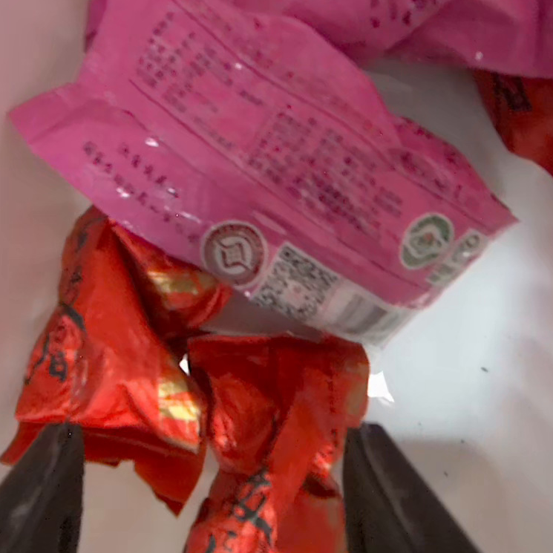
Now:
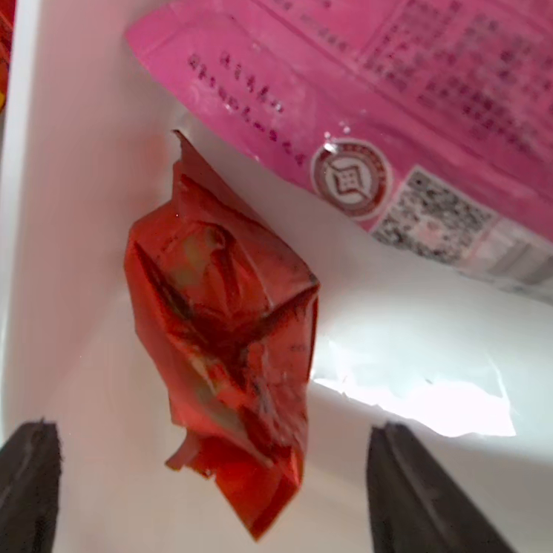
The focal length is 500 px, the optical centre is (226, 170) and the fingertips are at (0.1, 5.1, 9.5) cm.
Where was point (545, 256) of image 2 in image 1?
[371, 306]
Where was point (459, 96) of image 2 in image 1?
[316, 189]
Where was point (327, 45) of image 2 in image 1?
[217, 144]
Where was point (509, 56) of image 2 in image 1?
[349, 161]
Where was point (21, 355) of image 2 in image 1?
out of view
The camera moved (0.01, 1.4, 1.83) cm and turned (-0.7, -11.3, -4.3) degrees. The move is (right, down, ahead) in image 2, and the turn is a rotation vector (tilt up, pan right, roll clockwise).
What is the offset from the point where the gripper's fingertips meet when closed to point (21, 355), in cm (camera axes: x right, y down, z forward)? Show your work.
In image 1: out of view, so can't triangulate
Depth by eye ≈ 12.4 cm
Right of the camera ≈ -5.1 cm
Down from the camera ≈ 4.3 cm
Offset = (right, down, depth) - fingertips = (-5.1, 4.3, 12.4) - (0.1, 5.1, 9.5) = (-5.2, -0.8, 2.9) cm
Between the fingers? no
